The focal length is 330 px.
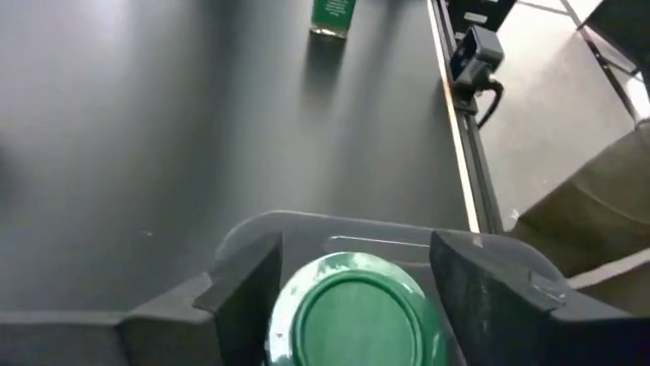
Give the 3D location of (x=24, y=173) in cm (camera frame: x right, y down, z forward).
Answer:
(-19.3, -0.8, 20.7)

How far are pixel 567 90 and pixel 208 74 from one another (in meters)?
2.15

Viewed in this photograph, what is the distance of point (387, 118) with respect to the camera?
0.30 metres

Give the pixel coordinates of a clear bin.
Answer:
(306, 226)

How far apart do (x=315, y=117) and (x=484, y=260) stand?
22.6 cm

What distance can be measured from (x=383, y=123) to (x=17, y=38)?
315 millimetres

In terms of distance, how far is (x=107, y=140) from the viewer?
232mm

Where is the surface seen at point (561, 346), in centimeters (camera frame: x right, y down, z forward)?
(3.9, 2.7, 5.5)

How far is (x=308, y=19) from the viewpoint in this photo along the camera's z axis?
0.37 metres

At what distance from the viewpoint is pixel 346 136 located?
0.919 ft

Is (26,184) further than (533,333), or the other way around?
(26,184)

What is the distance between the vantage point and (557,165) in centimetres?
146.1

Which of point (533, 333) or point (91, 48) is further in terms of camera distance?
point (91, 48)

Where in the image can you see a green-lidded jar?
(350, 309)

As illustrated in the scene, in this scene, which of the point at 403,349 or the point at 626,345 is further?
the point at 403,349

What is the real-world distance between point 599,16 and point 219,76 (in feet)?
9.01

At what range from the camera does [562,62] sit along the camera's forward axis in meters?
1.99

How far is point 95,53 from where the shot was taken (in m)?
0.28

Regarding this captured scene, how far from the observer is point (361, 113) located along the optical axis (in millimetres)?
300
